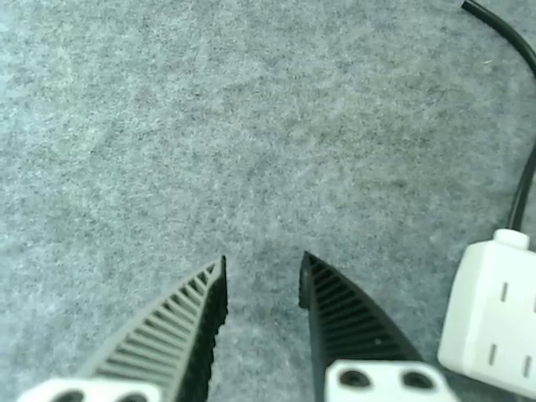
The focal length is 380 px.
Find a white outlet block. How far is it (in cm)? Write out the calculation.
Position in the image: (493, 322)
Opposite edges: (486, 241), (486, 383)
Size in the image = 383 - 241 = 142 px
Real size: about 4.8 cm
Depth = focal length * real size / size in the image = 380 * 4.8 / 142 = 12.8 cm
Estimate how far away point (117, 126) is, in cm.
17.7
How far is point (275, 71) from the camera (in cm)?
18.0
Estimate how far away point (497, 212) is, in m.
0.16
